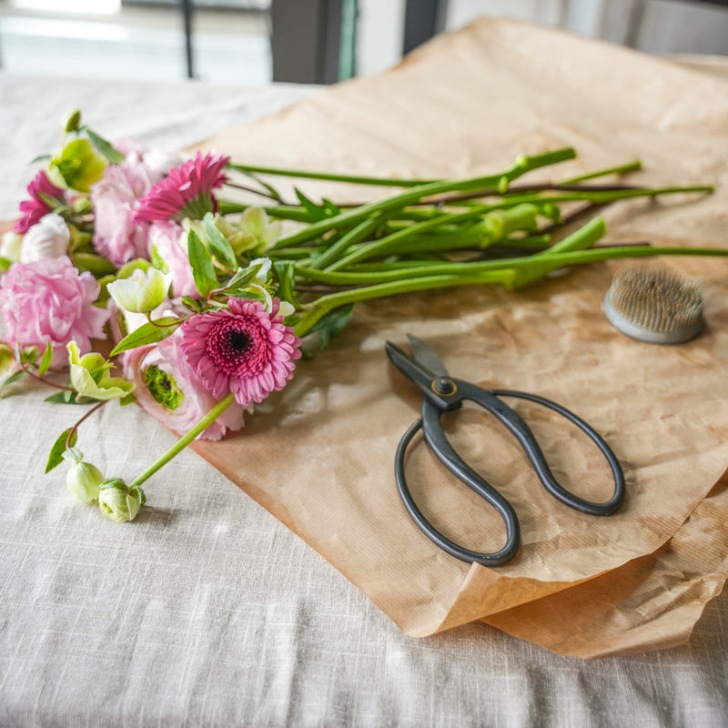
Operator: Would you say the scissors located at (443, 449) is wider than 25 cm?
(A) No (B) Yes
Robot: (A)
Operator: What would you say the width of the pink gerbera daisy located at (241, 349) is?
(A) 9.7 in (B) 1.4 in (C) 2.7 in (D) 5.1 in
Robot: (C)
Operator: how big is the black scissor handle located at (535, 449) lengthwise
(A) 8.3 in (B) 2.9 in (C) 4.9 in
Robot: (C)
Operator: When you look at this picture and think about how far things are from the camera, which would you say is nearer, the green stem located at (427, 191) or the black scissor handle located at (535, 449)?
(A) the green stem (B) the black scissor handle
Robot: (B)
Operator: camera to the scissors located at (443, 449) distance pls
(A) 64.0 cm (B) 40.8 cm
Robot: (A)
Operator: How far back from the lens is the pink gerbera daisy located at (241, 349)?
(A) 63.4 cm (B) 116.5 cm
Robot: (A)
